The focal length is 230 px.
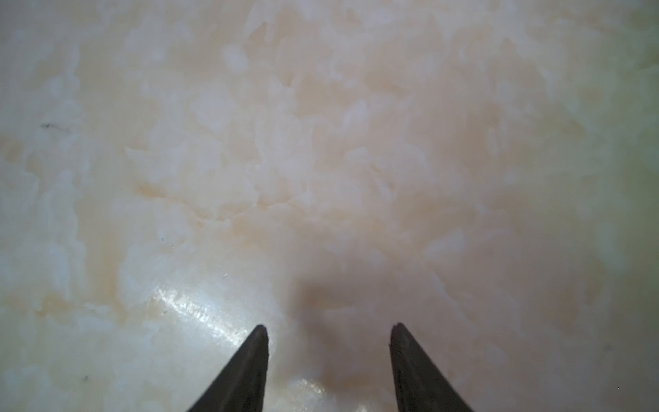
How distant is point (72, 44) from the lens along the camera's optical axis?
0.134 metres

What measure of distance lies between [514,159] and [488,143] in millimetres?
16

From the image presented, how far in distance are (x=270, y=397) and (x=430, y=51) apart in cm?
19.5

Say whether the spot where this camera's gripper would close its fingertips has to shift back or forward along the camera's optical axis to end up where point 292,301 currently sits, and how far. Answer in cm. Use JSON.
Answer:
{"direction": "forward", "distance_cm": 2.6}

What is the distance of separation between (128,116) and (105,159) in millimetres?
26

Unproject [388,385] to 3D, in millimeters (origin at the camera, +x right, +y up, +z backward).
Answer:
(30, -84, -116)

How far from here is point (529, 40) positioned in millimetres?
134

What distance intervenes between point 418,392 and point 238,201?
109 millimetres

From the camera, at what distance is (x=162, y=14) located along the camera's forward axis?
136 millimetres

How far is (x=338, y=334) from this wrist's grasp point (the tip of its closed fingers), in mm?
27

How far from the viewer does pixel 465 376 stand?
11.6cm

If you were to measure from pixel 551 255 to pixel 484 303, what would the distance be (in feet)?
0.143

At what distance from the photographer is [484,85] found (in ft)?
0.432

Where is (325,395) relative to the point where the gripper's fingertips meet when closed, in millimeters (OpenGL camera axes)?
(0, -38, -21)

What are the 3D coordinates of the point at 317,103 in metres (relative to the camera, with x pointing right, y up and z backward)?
(-0.006, 0.054, -0.131)

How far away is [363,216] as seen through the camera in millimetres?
124

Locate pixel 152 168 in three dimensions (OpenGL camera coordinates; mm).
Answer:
(-97, 20, -127)

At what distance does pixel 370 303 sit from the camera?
120mm

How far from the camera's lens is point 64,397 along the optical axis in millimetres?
116

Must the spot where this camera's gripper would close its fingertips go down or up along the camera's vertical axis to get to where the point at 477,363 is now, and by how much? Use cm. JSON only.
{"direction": "down", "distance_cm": 2.4}

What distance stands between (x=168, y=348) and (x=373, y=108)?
0.162 metres

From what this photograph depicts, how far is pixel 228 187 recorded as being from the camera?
12.6 cm
